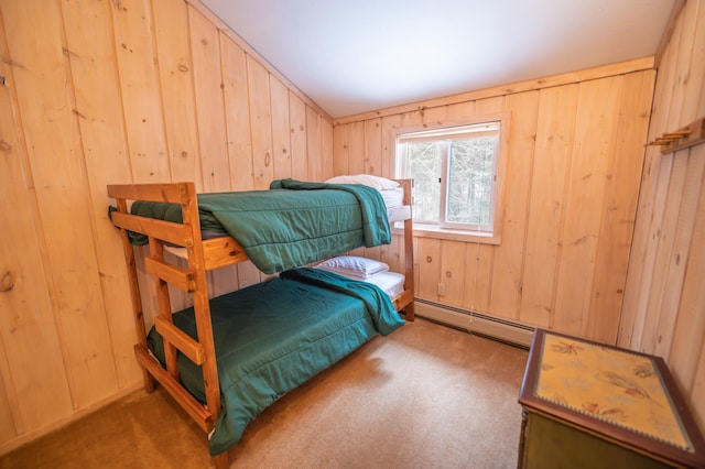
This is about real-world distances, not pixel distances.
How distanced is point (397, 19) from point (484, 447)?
2358 mm

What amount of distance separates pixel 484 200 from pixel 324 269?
59.2 inches

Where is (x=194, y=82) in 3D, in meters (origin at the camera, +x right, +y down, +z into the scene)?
(-1.06, -1.02, 2.00)

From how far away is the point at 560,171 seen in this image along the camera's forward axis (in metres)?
2.03

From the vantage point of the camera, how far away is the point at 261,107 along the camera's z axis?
7.91 feet

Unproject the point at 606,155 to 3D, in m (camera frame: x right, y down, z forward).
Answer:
(1.59, -0.49, 1.87)

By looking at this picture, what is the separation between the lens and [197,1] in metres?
1.93

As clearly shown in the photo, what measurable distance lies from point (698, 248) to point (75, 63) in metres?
2.67

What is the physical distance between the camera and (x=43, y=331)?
5.03 ft

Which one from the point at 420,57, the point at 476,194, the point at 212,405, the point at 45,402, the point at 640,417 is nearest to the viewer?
the point at 640,417

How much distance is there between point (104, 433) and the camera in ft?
5.12

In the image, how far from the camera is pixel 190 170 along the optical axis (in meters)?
2.04

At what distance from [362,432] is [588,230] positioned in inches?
74.1

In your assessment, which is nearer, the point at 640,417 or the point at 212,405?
the point at 640,417

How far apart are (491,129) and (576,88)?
0.54m

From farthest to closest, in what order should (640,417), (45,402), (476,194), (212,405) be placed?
1. (476,194)
2. (45,402)
3. (212,405)
4. (640,417)

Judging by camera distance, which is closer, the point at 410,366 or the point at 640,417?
the point at 640,417

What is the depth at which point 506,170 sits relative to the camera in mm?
2227

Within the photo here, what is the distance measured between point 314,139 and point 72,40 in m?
1.78

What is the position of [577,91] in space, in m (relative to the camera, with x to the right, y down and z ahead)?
(1.44, -0.91, 1.91)

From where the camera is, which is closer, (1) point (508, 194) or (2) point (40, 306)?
(2) point (40, 306)

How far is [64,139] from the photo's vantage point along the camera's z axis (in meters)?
1.53

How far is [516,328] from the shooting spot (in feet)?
7.51
